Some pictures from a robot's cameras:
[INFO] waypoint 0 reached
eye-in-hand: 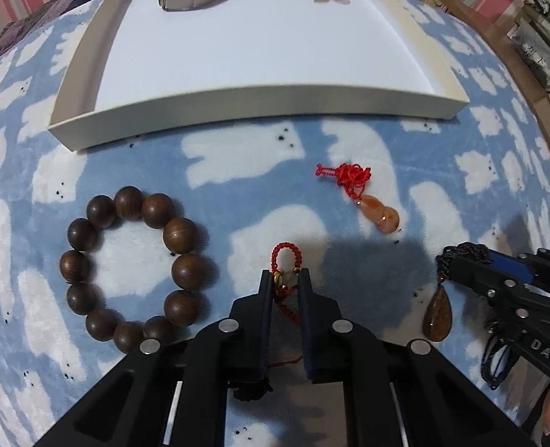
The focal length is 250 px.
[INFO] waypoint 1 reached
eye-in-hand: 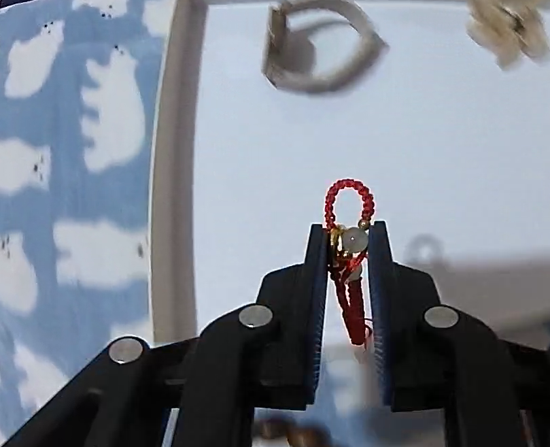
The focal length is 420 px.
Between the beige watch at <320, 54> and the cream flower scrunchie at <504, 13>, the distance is 14cm.
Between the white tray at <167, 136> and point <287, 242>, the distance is 9cm.
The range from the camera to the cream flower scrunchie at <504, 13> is 24cm.
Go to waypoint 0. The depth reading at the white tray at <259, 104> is 14cm.
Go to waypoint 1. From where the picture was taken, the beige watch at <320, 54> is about 27cm away.
